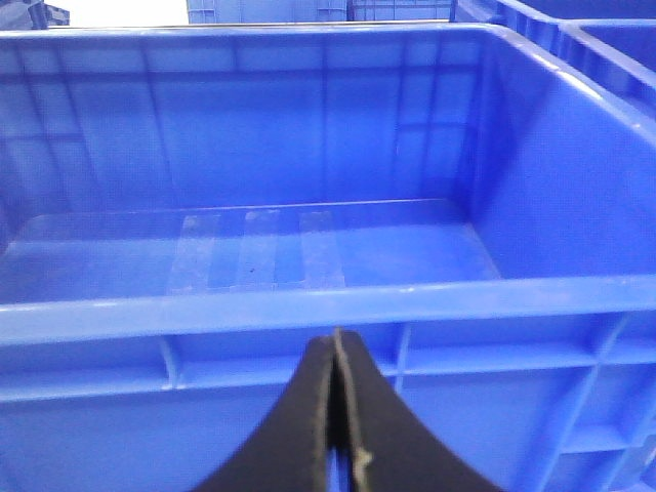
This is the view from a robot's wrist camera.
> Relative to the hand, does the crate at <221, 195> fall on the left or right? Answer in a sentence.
Compared with the jaws, the crate at <221, 195> is off to the left.
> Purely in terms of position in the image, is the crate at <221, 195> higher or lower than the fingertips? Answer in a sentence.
In the image, the crate at <221, 195> appears higher than the fingertips.
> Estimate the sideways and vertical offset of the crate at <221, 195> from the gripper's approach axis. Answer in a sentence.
The sideways and vertical offset from the gripper's axis to the crate at <221, 195> is 9.5 centimeters left and 5.4 centimeters down.
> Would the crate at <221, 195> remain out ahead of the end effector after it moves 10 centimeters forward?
Yes
